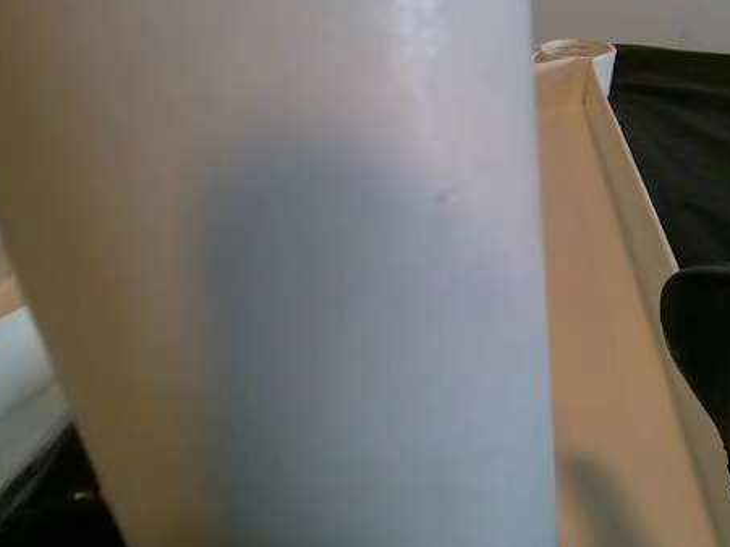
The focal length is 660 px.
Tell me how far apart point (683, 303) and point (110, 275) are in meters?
0.073

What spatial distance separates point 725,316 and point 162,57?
0.072 m

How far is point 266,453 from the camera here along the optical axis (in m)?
0.058

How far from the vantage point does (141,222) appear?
52 millimetres

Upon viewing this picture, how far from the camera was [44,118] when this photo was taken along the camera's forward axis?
5.1 centimetres

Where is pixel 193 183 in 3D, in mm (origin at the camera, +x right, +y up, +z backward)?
(-13, 7, -51)

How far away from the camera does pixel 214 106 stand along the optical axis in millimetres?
49

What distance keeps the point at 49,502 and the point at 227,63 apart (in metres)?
0.044

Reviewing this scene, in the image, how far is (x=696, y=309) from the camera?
8.6 cm

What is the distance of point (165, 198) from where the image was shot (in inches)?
2.02

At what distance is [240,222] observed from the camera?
5.2cm

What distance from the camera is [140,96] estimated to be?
49 millimetres

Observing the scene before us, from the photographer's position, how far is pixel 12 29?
0.049 metres

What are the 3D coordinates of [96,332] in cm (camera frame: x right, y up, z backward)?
(-2.2, -0.5, -5.8)

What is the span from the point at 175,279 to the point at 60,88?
0.64 inches

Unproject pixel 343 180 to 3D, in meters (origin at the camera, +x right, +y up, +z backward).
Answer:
(-0.002, 0.007, -0.052)

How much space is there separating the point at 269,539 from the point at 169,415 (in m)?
0.014
